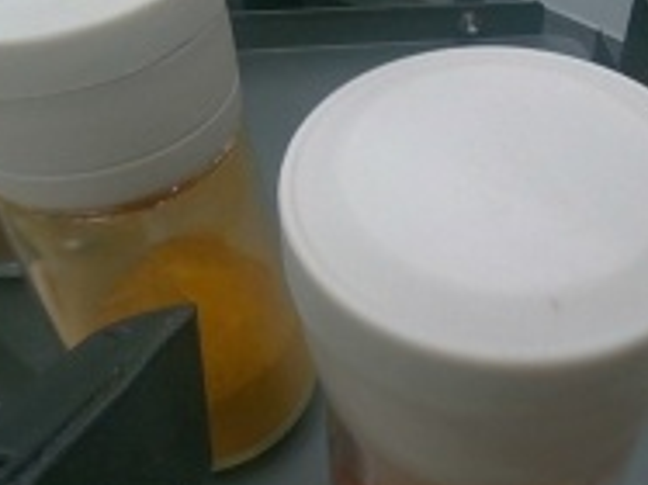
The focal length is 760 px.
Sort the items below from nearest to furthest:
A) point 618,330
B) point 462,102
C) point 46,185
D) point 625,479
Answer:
1. point 618,330
2. point 462,102
3. point 46,185
4. point 625,479

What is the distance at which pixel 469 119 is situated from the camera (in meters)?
0.102

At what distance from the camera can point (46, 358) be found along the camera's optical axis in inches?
9.47

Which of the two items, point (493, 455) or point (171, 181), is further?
point (171, 181)

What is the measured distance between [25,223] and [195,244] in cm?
3.0

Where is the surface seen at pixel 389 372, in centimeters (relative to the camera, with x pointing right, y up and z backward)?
(0.7, -1.5, -8.4)

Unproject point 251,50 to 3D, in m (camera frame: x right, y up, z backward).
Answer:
(-0.029, 0.083, -0.341)

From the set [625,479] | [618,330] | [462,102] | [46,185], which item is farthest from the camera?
[625,479]

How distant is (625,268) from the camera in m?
0.081

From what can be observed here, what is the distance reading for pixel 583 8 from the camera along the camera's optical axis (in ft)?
4.783

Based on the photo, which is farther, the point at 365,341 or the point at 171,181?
the point at 171,181

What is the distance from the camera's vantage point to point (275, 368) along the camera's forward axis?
186mm

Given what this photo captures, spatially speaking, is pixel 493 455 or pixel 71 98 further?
pixel 71 98

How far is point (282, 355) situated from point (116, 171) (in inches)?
2.75

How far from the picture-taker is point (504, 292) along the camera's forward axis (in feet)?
0.264

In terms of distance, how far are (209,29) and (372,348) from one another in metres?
0.073

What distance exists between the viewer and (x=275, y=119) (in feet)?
1.006

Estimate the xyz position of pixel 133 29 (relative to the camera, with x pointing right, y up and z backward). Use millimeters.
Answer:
(-28, 32, -121)

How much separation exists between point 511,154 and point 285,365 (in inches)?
4.25

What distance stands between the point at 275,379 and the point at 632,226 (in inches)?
4.68

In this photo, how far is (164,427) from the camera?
0.086m

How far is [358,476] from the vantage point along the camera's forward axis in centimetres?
11.8

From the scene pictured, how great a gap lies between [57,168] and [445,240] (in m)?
0.075
